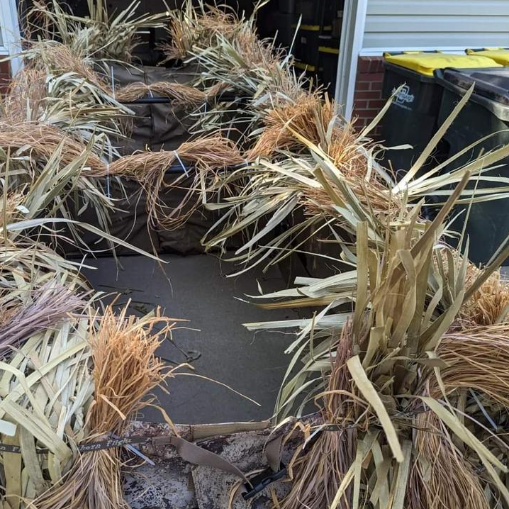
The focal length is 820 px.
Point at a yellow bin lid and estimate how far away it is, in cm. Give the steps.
Location: (436, 61)
Edge pixels: (383, 57), (501, 65)
Span in pixels = sqrt((501 - 383)^2 + (65 - 57)^2) = 118 px
Physical span ≈ 55.1 cm
Depth = focal length * physical span / span in pixels = 820 * 55.1 / 118 = 382.9 cm
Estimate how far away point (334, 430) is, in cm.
194.7
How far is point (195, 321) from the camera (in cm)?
282.0
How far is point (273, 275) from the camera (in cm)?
308.7
